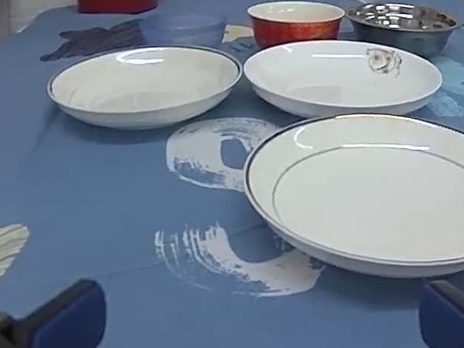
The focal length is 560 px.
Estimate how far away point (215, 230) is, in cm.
33.4
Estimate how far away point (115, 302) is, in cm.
27.2
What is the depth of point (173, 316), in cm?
26.6
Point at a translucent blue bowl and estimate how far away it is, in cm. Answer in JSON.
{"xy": [199, 28], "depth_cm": 76.4}
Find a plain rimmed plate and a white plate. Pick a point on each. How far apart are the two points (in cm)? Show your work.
Plain rimmed plate: at (136, 86), depth ≈ 52.6 cm
White plate: at (373, 194), depth ≈ 35.4 cm
Difference in the image plane ≈ 21.6 cm
Depth difference = 52.6 − 35.4 = 17.2 cm
Straight-line distance = √(difference in the image plane² + depth difference²) = √(21.6² + 17.2²) = 27.6 cm
